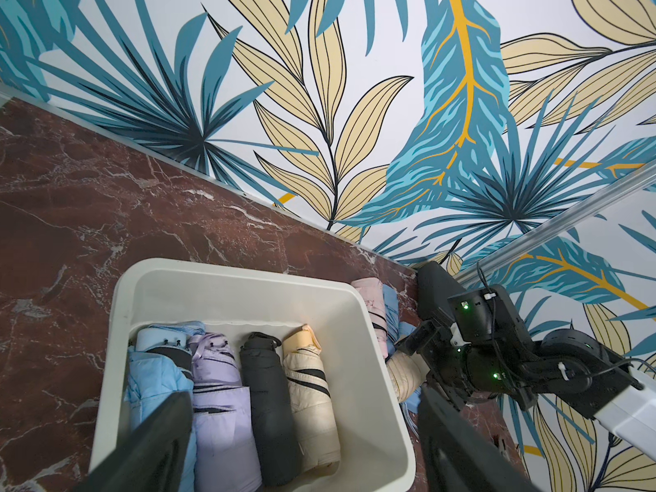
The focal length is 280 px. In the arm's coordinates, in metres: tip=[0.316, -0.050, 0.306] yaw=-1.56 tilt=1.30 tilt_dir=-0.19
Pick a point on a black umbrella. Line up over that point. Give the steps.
Black umbrella: pixel (271, 405)
Going straight down, the gripper lands at: (125, 482)
Gap right in the picture ~ 0.127 m
Gap up in the picture ~ 0.073 m
Picture right, in the arm's axes = (cos(yaw), sin(yaw)) = (cos(-1.56), sin(-1.56)) = (0.011, -1.000)
Picture up, in the arm's axes = (-sin(yaw), cos(yaw)) = (1.000, 0.011)
Move = gap right * picture right + gap up * picture up = 0.127 * (0.011, -1.000) + 0.073 * (1.000, 0.011) = (0.074, -0.126) m
Target = tip + move = (0.316, -0.050) + (0.074, -0.126) = (0.390, -0.176) m
Distance to move = sqrt(0.074**2 + (-0.126)**2) = 0.146 m
Lined up to begin with (within 0.02 m)? 0.146 >= 0.02, so no
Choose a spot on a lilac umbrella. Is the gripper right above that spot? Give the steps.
Lilac umbrella: pixel (220, 409)
Going straight down, the gripper lands at: (125, 482)
Gap right in the picture ~ 0.062 m
Gap up in the picture ~ 0.057 m
Picture right, in the arm's axes = (cos(yaw), sin(yaw)) = (cos(-1.56), sin(-1.56)) = (0.011, -1.000)
Picture up, in the arm's axes = (-sin(yaw), cos(yaw)) = (1.000, 0.011)
Move = gap right * picture right + gap up * picture up = 0.062 * (0.011, -1.000) + 0.057 * (1.000, 0.011) = (0.058, -0.061) m
Target = tip + move = (0.316, -0.050) + (0.058, -0.061) = (0.374, -0.111) m
Distance to move = sqrt(0.058**2 + (-0.061)**2) = 0.084 m
Lined up (within 0.02 m)? 0.084 >= 0.02, so no
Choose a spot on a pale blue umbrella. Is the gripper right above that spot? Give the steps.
Pale blue umbrella: pixel (160, 379)
Going straight down, the gripper lands at: (125, 482)
Gap right in the picture ~ -0.009 m (as if seen from straight overhead; perspective puts the point's pixel right of the landing spot)
Gap up in the picture ~ 0.070 m
Picture right, in the arm's axes = (cos(yaw), sin(yaw)) = (cos(-1.56), sin(-1.56)) = (0.011, -1.000)
Picture up, in the arm's axes = (-sin(yaw), cos(yaw)) = (1.000, 0.011)
Move = gap right * picture right + gap up * picture up = -0.009 * (0.011, -1.000) + 0.070 * (1.000, 0.011) = (0.070, 0.010) m
Target = tip + move = (0.316, -0.050) + (0.070, 0.010) = (0.386, -0.040) m
Distance to move = sqrt(0.070**2 + 0.010**2) = 0.071 m
Lined up (within 0.02 m)? 0.071 >= 0.02, so no
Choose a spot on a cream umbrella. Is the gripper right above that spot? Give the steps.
Cream umbrella: pixel (309, 392)
Going straight down, the gripper lands at: (125, 482)
Gap right in the picture ~ 0.177 m
Gap up in the picture ~ 0.093 m
Picture right, in the arm's axes = (cos(yaw), sin(yaw)) = (cos(-1.56), sin(-1.56)) = (0.011, -1.000)
Picture up, in the arm's axes = (-sin(yaw), cos(yaw)) = (1.000, 0.011)
Move = gap right * picture right + gap up * picture up = 0.177 * (0.011, -1.000) + 0.093 * (1.000, 0.011) = (0.095, -0.176) m
Target = tip + move = (0.316, -0.050) + (0.095, -0.176) = (0.411, -0.226) m
Distance to move = sqrt(0.095**2 + (-0.176)**2) = 0.200 m
Lined up (within 0.02 m)? 0.200 >= 0.02, so no
